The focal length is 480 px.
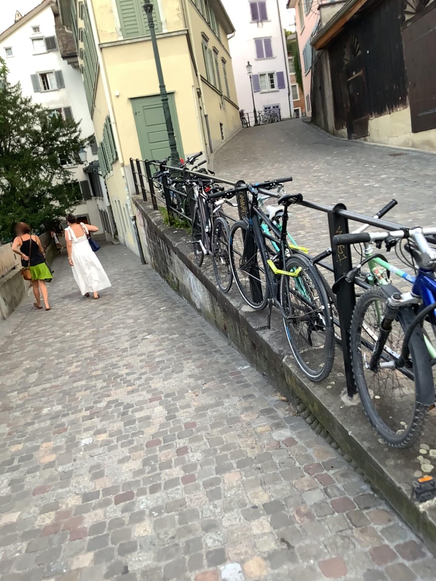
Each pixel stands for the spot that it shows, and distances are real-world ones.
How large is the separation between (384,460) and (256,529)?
2.02 ft

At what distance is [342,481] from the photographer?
7.41 ft

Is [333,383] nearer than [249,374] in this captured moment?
Yes

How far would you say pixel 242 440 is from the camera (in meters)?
2.80

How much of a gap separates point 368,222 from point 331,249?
58cm

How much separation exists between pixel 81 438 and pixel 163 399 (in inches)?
26.0

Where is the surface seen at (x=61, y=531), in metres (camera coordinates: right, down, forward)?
(-0.76, 1.16, 2.31)

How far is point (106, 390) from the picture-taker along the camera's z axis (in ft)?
13.4

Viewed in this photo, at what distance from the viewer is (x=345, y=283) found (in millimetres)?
2334

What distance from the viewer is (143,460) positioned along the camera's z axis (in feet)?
9.19

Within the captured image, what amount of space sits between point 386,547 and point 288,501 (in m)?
0.48

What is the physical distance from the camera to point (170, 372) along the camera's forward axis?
420cm

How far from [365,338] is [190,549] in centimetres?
120

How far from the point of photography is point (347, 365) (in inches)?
93.0

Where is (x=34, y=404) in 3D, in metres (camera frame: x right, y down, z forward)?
(-1.56, 0.97, 4.06)

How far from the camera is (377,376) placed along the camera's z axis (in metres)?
2.31

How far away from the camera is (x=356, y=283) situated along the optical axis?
2.26 metres

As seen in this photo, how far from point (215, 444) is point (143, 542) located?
795 millimetres

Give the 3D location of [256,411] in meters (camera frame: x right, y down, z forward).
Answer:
(0.25, 0.80, 3.15)
